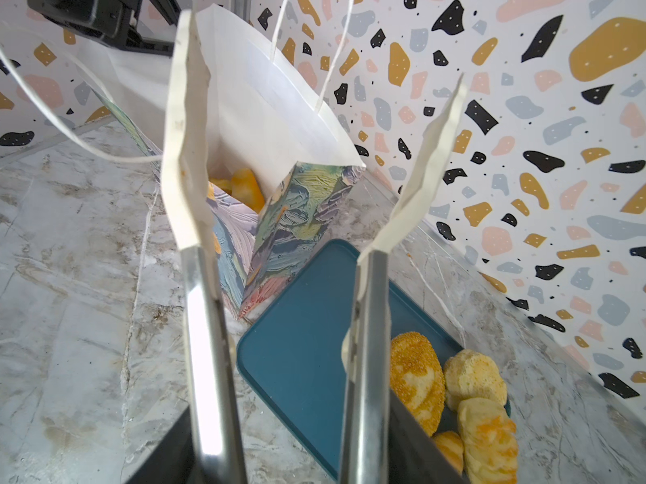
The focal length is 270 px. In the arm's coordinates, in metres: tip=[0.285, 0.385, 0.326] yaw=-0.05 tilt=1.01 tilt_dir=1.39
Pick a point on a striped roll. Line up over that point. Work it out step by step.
Striped roll: at (488, 436)
Where the gripper would land: (243, 406)
Error right in the image ≈ 0.297 m
Error up in the image ≈ -0.033 m
Image right, in the arm's axes = (cos(yaw), sin(yaw)) = (cos(-0.05), sin(-0.05)) = (0.999, -0.050)
Image up, in the arm's axes = (-sin(yaw), cos(yaw)) = (0.050, 0.999)
Move = error right × image right + error up × image up = 0.297 × (0.999, -0.050) + (-0.033) × (0.050, 0.999) = (0.295, -0.048) m
New position = tip + move = (0.285, 0.385) + (0.295, -0.048) = (0.580, 0.337) m
Length of the move = √(0.295² + (-0.048)²) = 0.299 m
Lined up before the move (within 0.02 m)? 0.299 ≥ 0.02, so no
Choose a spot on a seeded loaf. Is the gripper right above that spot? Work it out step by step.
Seeded loaf: at (415, 377)
Where the gripper would land: (243, 406)
Error right in the image ≈ 0.219 m
Error up in the image ≈ 0.029 m
Image right, in the arm's axes = (cos(yaw), sin(yaw)) = (cos(-0.05), sin(-0.05)) = (0.999, -0.050)
Image up, in the arm's axes = (-sin(yaw), cos(yaw)) = (0.050, 0.999)
Move = error right × image right + error up × image up = 0.219 × (0.999, -0.050) + 0.029 × (0.050, 0.999) = (0.220, 0.018) m
New position = tip + move = (0.285, 0.385) + (0.220, 0.018) = (0.505, 0.403) m
Length of the move = √(0.220² + 0.018²) = 0.221 m
Lined up (within 0.02 m)? 0.221 ≥ 0.02, so no
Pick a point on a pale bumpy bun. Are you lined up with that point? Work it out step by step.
Pale bumpy bun: at (474, 377)
Where the gripper would land: (243, 406)
Error right in the image ≈ 0.320 m
Error up in the image ≈ 0.030 m
Image right, in the arm's axes = (cos(yaw), sin(yaw)) = (cos(-0.05), sin(-0.05)) = (0.999, -0.050)
Image up, in the arm's axes = (-sin(yaw), cos(yaw)) = (0.050, 0.999)
Move = error right × image right + error up × image up = 0.320 × (0.999, -0.050) + 0.030 × (0.050, 0.999) = (0.321, 0.014) m
New position = tip + move = (0.285, 0.385) + (0.321, 0.014) = (0.606, 0.399) m
Length of the move = √(0.321² + 0.014²) = 0.321 m
Lined up (within 0.02 m)? 0.321 ≥ 0.02, so no
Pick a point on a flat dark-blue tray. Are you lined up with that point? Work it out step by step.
Flat dark-blue tray: at (300, 335)
Where the gripper would land: (243, 406)
Error right in the image ≈ 0.075 m
Error up in the image ≈ 0.086 m
Image right, in the arm's axes = (cos(yaw), sin(yaw)) = (cos(-0.05), sin(-0.05)) = (0.999, -0.050)
Image up, in the arm's axes = (-sin(yaw), cos(yaw)) = (0.050, 0.999)
Move = error right × image right + error up × image up = 0.075 × (0.999, -0.050) + 0.086 × (0.050, 0.999) = (0.079, 0.082) m
New position = tip + move = (0.285, 0.385) + (0.079, 0.082) = (0.364, 0.467) m
Length of the move = √(0.079² + 0.082²) = 0.114 m
Lined up (within 0.02 m)? 0.114 ≥ 0.02, so no
